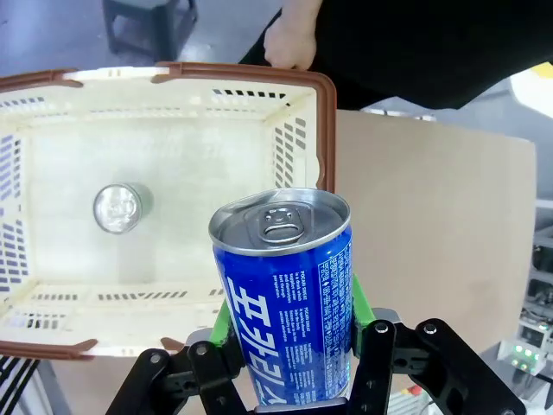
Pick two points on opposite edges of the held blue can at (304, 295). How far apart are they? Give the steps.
True size ≈ 4.5 cm
Edges: (227, 300), (352, 292)
Size in pixels = √((352 - 227)² + (300 - 292)²) = 125 px
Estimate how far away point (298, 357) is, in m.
0.104
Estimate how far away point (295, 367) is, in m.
0.106
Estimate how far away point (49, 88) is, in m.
0.205
